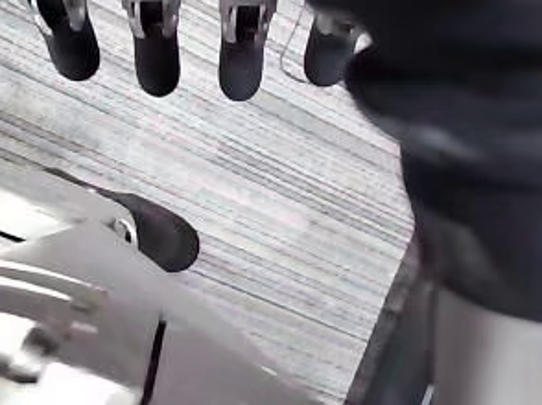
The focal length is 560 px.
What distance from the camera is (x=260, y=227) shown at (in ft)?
2.004

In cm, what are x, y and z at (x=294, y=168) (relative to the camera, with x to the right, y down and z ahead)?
(2.4, -3.8, 62.4)

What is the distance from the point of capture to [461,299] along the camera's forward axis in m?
0.075

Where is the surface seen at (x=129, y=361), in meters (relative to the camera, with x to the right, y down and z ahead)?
(-0.028, 0.031, 0.106)

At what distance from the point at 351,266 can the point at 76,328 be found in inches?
21.92

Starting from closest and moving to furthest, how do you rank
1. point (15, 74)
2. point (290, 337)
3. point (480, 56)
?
point (480, 56) < point (15, 74) < point (290, 337)

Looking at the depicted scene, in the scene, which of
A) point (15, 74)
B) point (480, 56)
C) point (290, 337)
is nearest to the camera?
point (480, 56)

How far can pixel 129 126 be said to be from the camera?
563mm

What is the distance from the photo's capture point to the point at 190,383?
10.8cm

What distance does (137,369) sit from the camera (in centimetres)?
10.5

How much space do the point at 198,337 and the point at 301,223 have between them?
0.492 m

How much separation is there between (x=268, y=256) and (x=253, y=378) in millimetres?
491

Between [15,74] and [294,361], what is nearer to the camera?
[15,74]

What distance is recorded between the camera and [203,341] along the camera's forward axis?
13.5 centimetres

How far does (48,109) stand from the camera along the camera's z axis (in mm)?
535

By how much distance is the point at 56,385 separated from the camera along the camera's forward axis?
9.0cm

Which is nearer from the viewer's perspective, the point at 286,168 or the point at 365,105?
the point at 365,105

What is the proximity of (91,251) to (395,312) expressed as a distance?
503 mm

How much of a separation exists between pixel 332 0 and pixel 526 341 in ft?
0.159

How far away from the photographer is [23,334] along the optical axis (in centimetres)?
9.7

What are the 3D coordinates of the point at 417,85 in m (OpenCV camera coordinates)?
(0.016, -0.013, 0.064)

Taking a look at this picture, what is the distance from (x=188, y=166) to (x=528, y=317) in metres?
0.529
